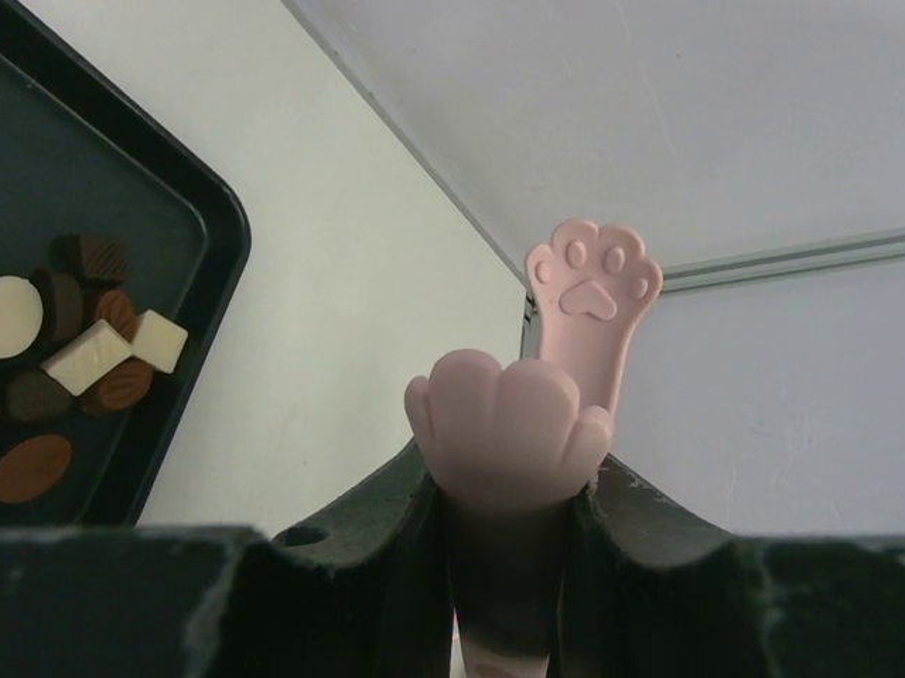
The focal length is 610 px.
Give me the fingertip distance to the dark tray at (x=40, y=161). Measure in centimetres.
Distance is 31.1 centimetres.
